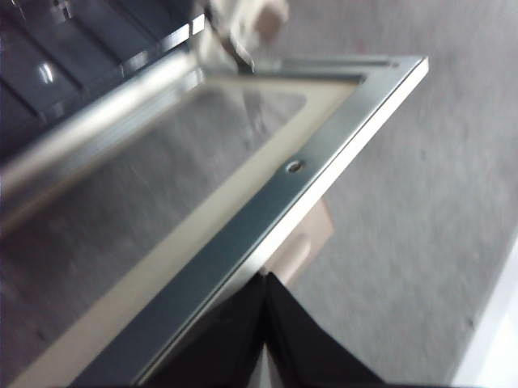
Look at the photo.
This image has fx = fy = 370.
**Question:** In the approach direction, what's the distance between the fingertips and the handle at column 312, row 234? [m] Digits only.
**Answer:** 0.046

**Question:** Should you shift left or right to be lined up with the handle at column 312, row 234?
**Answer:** right

